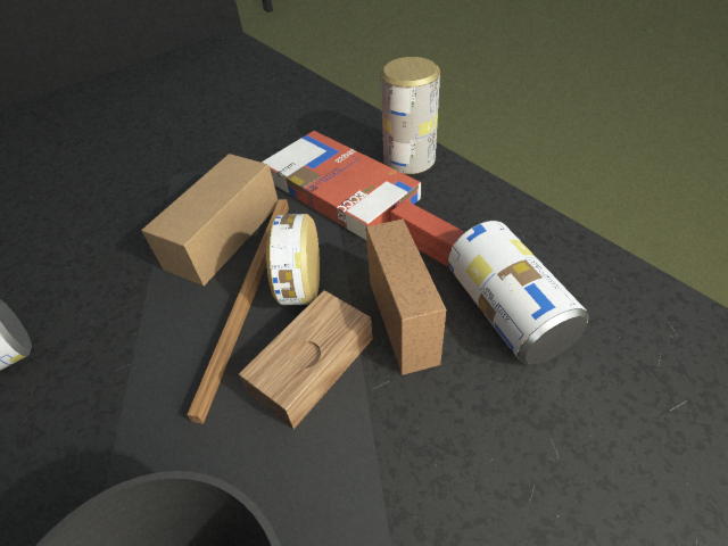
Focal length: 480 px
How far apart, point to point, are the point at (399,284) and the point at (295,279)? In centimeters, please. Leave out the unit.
9.6

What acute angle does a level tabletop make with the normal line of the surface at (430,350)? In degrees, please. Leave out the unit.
0

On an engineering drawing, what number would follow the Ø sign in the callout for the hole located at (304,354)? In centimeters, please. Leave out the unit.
2.7

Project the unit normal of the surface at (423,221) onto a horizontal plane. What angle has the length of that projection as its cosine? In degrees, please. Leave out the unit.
89

